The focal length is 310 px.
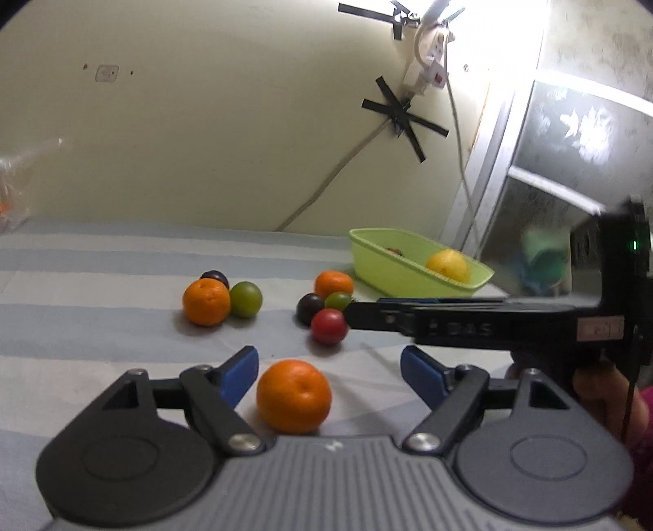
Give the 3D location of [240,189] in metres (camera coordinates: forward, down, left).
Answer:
(0.449, -0.143, 0.147)

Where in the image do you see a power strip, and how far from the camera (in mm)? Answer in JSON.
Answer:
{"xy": [429, 61], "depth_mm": 407}

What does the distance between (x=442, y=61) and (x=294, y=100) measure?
304mm

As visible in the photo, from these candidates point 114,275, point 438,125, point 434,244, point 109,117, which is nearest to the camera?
point 114,275

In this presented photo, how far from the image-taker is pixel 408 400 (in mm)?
207

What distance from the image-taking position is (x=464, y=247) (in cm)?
73.1

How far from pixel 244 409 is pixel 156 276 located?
0.175 meters

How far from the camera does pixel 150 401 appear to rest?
71 millimetres

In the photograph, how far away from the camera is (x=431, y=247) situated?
0.474 meters

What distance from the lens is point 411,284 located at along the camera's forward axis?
1.082ft

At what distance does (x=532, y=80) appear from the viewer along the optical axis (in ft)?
1.667

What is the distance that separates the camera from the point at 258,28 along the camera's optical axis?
1.060 feet

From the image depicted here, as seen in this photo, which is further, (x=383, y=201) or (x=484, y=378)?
(x=383, y=201)

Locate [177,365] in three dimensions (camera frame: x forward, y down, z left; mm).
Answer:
(174, 55, 102)

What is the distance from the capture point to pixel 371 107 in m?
0.480

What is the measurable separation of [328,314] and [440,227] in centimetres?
58.6

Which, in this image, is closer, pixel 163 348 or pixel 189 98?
pixel 163 348

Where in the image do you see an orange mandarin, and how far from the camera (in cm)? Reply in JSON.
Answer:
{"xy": [294, 395], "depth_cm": 13.5}

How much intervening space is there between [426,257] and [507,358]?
0.742ft

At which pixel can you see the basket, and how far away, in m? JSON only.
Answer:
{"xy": [408, 272], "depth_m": 0.324}
